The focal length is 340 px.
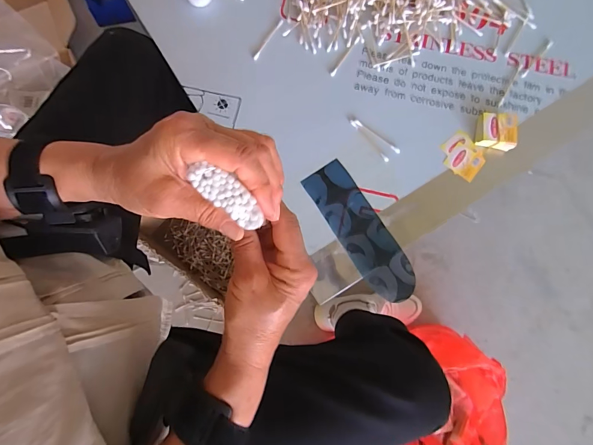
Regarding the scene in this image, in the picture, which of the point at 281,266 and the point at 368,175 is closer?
the point at 281,266

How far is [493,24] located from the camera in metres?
0.494

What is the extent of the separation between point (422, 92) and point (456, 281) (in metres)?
0.572

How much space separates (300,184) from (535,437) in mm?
868

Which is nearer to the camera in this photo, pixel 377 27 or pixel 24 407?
pixel 24 407

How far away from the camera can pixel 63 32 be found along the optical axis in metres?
0.970

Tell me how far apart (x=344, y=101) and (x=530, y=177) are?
0.714 m

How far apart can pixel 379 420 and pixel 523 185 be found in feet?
2.700

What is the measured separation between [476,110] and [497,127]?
1.63 inches

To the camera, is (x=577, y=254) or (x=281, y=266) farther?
(x=577, y=254)

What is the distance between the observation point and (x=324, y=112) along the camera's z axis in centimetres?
47.1

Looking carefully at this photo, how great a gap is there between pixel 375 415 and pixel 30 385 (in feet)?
1.003

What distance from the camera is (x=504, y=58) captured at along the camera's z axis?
48.6cm

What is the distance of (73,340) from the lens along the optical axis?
0.832 ft

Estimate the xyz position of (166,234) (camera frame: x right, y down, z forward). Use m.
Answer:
(-0.319, 0.029, 0.836)

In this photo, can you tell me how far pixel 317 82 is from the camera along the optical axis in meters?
0.477

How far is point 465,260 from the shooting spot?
906mm

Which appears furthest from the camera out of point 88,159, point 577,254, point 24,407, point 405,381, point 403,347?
point 577,254

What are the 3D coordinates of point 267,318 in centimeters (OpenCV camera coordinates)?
(-2.2, 6.9, 25.0)

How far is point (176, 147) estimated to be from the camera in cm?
20.5

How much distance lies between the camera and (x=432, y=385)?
38.6 centimetres

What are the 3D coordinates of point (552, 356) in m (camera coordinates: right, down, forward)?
(0.629, 0.328, 0.871)

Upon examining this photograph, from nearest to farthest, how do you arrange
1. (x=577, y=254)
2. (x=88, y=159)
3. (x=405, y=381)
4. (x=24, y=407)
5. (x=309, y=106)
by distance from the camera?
(x=24, y=407), (x=88, y=159), (x=405, y=381), (x=309, y=106), (x=577, y=254)
